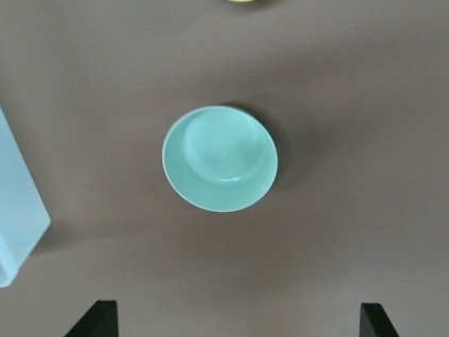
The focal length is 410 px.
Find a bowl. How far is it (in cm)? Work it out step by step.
Location: (219, 155)
Edge pixels: (162, 158), (276, 158)
Size in pixels = 276 − 162 = 114 px
Real size ≈ 12.5 cm
Distance = focal length × real size ÷ size in pixels = 410 × 12.5 ÷ 114 = 45.0 cm
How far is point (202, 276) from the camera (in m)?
0.54
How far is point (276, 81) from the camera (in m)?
0.43
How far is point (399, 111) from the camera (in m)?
0.44
